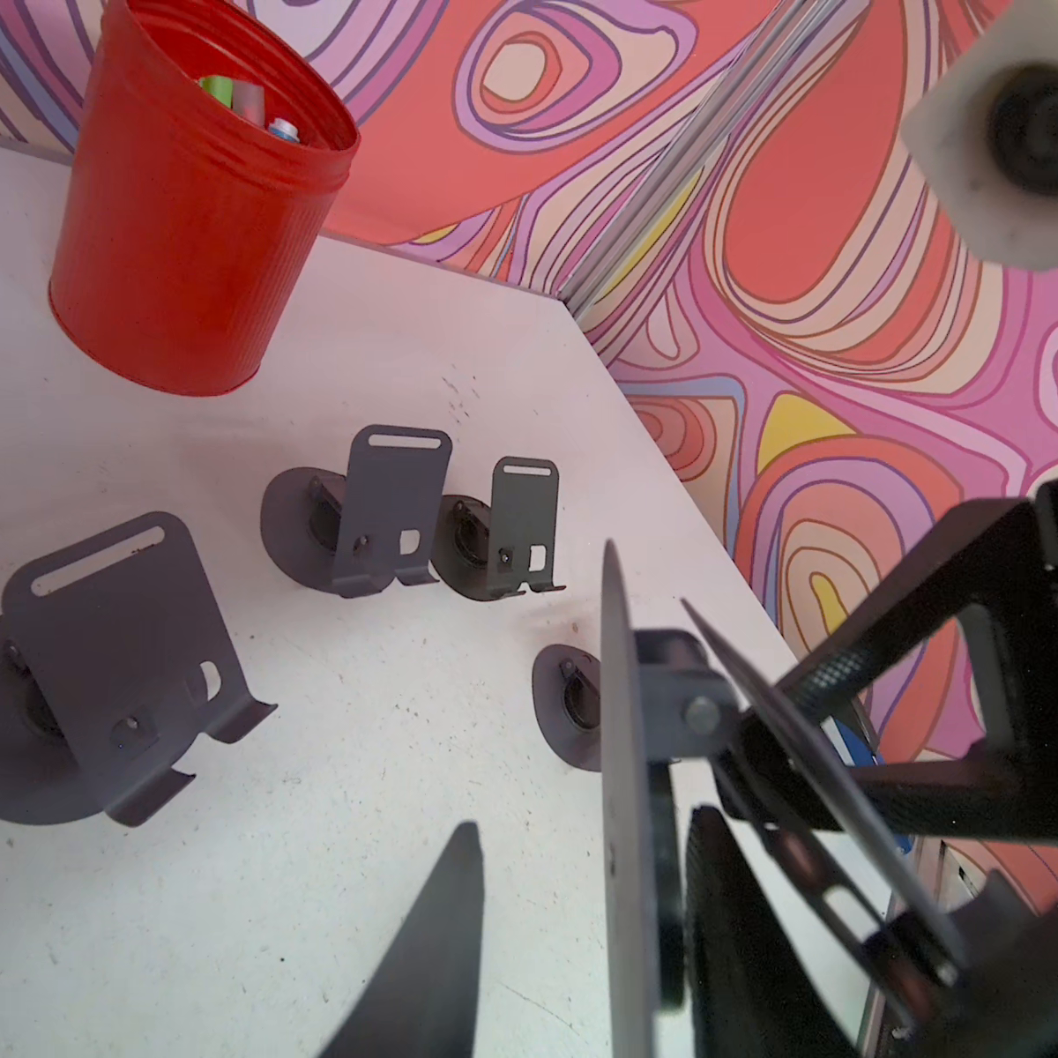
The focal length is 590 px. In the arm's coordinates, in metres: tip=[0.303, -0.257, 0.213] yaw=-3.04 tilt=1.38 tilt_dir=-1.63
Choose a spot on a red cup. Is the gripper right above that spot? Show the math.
Red cup: pixel (201, 204)
Where the gripper would land: (566, 854)
Offset right in the picture ≈ -0.143 m
Offset up in the picture ≈ 0.250 m
Picture right, in the arm's axes = (cos(yaw), sin(yaw)) = (cos(-3.04), sin(-3.04)) = (-0.995, -0.101)
Picture up, in the arm's axes = (-sin(yaw), cos(yaw)) = (0.101, -0.995)
Move = offset right · picture right + offset up · picture up = -0.143 · (-0.995, -0.101) + 0.250 · (0.101, -0.995) = (0.168, -0.234) m
Goal = tip + move = (0.303, -0.257) + (0.168, -0.234) = (0.471, -0.491) m
Distance to move = √(0.168² + (-0.234)²) = 0.288 m
Lined up (within 0.02 m)? 0.288 ≥ 0.02, so no
